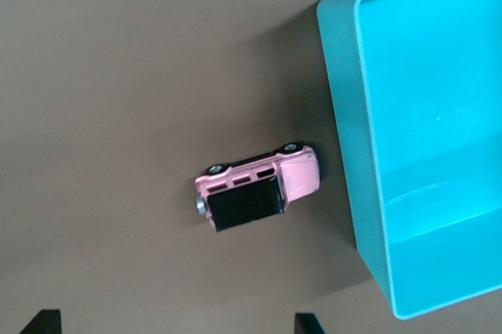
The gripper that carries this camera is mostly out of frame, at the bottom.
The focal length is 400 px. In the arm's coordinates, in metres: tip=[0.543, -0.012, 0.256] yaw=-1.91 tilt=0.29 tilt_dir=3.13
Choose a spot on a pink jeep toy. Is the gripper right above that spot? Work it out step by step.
Pink jeep toy: at (253, 189)
Going straight down, the gripper lands at: (168, 137)
Error right in the picture ≈ 0.080 m
Error up in the picture ≈ -0.043 m
Picture right, in the arm's axes = (cos(yaw), sin(yaw)) = (cos(-1.91), sin(-1.91)) = (-0.333, -0.943)
Picture up, in the arm's axes = (-sin(yaw), cos(yaw)) = (0.943, -0.333)
Move = error right × picture right + error up × picture up = 0.080 × (-0.333, -0.943) + (-0.043) × (0.943, -0.333) = (-0.067, -0.061) m
Target = tip + move = (0.543, -0.012) + (-0.067, -0.061) = (0.476, -0.073) m
Distance to move = √((-0.067)² + (-0.061)²) = 0.091 m
Lined up (within 0.02 m)? 0.091 ≥ 0.02, so no
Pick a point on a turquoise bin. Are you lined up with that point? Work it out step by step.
Turquoise bin: at (428, 45)
Going straight down, the gripper lands at: (168, 137)
Error right in the picture ≈ 0.264 m
Error up in the picture ≈ 0.086 m
Picture right, in the arm's axes = (cos(yaw), sin(yaw)) = (cos(-1.91), sin(-1.91)) = (-0.333, -0.943)
Picture up, in the arm's axes = (-sin(yaw), cos(yaw)) = (0.943, -0.333)
Move = error right × picture right + error up × picture up = 0.264 × (-0.333, -0.943) + 0.086 × (0.943, -0.333) = (-0.007, -0.278) m
Target = tip + move = (0.543, -0.012) + (-0.007, -0.278) = (0.536, -0.290) m
Distance to move = √((-0.007)² + (-0.278)²) = 0.278 m
Lined up (within 0.02 m)? 0.278 ≥ 0.02, so no
